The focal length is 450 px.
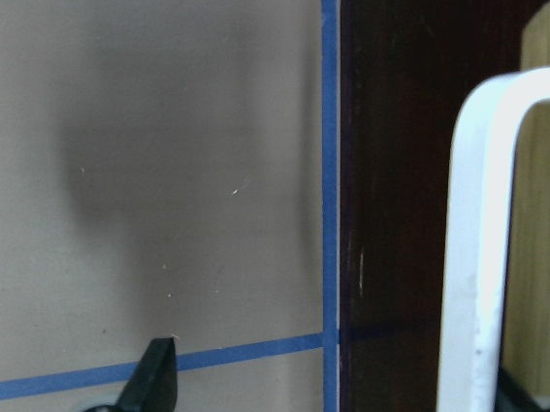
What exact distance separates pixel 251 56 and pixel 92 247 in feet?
0.439

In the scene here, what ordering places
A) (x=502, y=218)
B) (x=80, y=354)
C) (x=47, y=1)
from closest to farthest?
1. (x=502, y=218)
2. (x=47, y=1)
3. (x=80, y=354)

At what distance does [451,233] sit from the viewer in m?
0.140

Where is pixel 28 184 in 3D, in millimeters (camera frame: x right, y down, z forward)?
(-121, -11, 219)

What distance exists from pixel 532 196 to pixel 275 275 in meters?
0.161

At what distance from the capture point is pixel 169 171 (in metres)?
0.241

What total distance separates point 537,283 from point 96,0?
0.225m

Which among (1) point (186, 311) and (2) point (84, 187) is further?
(1) point (186, 311)

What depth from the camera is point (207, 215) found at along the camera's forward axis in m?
0.250

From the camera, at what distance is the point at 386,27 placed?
241mm

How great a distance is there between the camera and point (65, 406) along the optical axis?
0.235 metres

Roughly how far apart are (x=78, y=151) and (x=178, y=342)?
117 mm

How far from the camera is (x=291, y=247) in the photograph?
26.9cm

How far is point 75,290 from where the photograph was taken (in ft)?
0.760

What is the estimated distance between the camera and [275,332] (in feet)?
0.889

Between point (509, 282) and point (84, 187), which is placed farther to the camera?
point (84, 187)

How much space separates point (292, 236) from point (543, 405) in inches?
6.19

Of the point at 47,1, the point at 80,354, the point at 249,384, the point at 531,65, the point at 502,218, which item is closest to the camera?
the point at 502,218

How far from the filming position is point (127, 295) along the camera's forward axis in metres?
0.240

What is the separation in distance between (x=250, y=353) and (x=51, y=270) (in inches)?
4.72

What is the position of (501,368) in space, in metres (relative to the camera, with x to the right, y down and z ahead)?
(0.063, 0.045, 0.126)

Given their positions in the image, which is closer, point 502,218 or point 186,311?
point 502,218

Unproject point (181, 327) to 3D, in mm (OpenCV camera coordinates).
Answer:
(-52, 68, 252)
